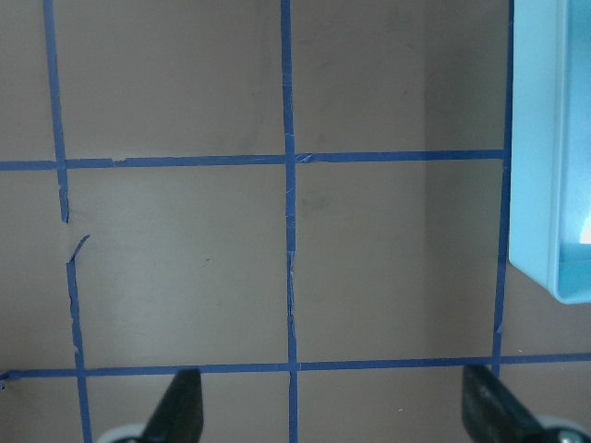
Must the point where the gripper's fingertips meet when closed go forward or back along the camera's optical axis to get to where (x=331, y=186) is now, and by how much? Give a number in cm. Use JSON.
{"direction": "forward", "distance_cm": 31.0}

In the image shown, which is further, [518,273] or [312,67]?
[518,273]

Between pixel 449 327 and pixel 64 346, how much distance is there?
445mm

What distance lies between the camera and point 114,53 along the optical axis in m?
0.445

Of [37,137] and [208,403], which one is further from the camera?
[208,403]

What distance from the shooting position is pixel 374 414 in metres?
0.514

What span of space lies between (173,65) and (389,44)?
22.6 centimetres

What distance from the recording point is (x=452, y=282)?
490 millimetres

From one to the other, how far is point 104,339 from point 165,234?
0.471 feet

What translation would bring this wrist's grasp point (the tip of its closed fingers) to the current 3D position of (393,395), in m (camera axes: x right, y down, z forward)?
(0.103, 0.149, 0.350)

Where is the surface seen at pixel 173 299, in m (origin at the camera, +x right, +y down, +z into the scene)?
(-0.141, 0.088, 0.487)

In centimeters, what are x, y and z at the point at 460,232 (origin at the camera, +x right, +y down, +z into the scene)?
(18.2, 1.2, 48.0)

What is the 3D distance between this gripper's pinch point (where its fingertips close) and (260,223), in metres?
0.324

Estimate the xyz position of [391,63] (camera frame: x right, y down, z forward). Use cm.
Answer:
(9.8, -16.6, 45.1)

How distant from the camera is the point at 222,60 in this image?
44.8 centimetres

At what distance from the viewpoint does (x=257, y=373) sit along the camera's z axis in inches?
19.79

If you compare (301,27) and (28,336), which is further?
(28,336)

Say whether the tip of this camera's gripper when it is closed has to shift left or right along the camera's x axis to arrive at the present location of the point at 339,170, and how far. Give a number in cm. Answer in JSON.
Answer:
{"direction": "right", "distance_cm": 3.4}

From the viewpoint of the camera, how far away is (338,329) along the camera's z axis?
496 mm

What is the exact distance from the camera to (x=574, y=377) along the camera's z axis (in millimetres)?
511

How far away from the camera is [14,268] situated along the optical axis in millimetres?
478

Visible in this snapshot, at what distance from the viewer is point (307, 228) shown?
47.7cm

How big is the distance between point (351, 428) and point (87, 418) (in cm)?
31.5

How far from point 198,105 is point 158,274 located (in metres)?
0.191

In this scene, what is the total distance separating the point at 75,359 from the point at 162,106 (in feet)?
1.007
